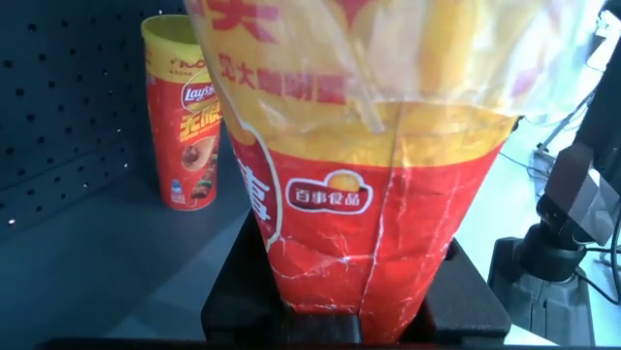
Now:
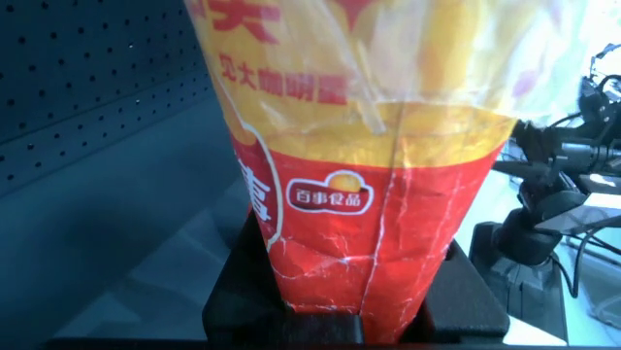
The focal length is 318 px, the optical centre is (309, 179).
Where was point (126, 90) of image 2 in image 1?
hidden
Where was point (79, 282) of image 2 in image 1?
[120, 290]
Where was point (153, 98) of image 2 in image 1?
hidden
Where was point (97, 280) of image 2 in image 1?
[136, 289]
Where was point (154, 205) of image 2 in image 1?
[186, 220]
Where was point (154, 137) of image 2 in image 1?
hidden
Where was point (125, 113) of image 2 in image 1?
hidden
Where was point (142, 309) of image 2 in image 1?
[176, 316]
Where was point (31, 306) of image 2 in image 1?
[81, 311]
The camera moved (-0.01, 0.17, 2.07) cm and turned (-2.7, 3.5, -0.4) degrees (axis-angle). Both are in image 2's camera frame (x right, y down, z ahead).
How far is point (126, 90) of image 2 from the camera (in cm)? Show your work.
Same point in image 1: hidden, so can't triangulate
Depth by eye ≈ 34.4 cm
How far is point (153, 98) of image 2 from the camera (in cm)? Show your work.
Same point in image 1: hidden, so can't triangulate
Depth by eye ≈ 38.3 cm
